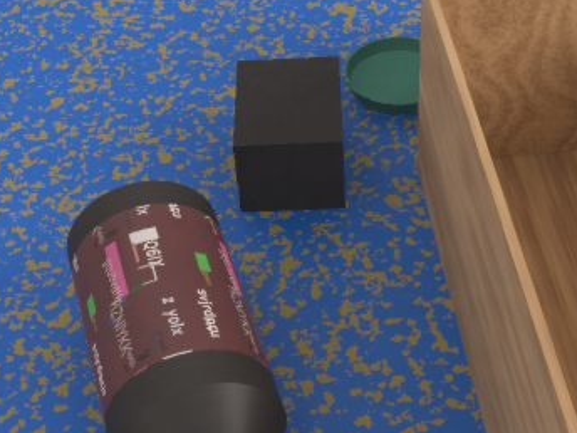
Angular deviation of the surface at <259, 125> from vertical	90°
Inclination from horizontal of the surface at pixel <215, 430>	35°
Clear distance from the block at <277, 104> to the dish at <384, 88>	14 mm
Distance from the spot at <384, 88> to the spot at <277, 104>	91 mm
